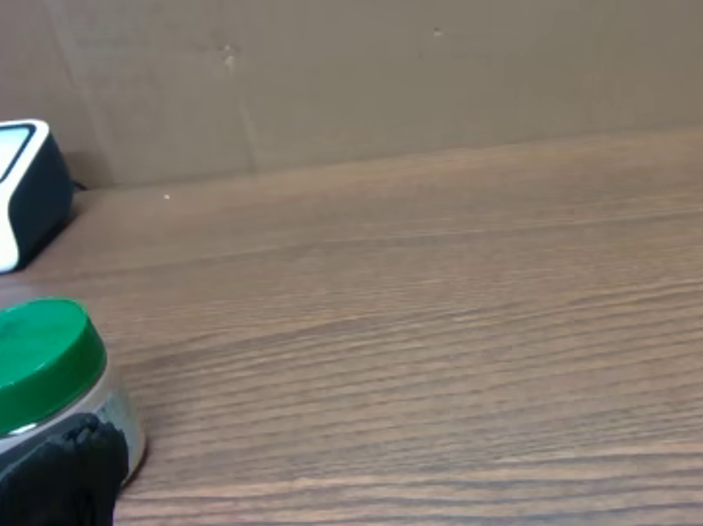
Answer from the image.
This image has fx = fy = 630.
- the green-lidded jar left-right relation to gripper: Left
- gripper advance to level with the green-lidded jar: 13.5cm
